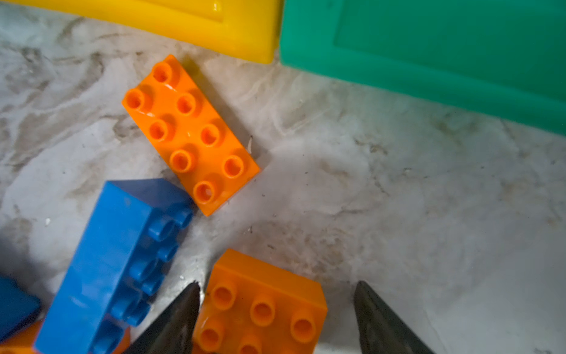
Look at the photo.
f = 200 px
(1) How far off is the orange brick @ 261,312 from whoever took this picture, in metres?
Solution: approx. 0.078 metres
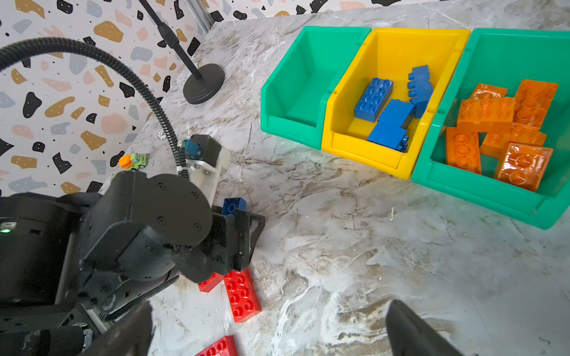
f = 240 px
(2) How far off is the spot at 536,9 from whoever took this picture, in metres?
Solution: approx. 0.377 metres
